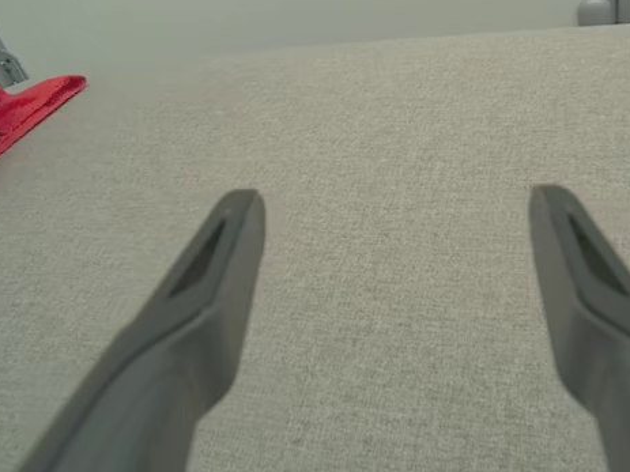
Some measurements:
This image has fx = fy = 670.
how much farther the spot at pixel [200, 18] is than the spot at pixel [391, 460] - 29 inches
the spot at pixel [325, 327] distance from lens - 12 inches
d(the spot at pixel [325, 327], the spot at pixel [391, 460]) - 3 inches
the spot at pixel [55, 331] depth estimate - 14 inches
the spot at pixel [11, 284] depth (from camera) - 16 inches
the spot at pixel [79, 280] observed depth - 15 inches
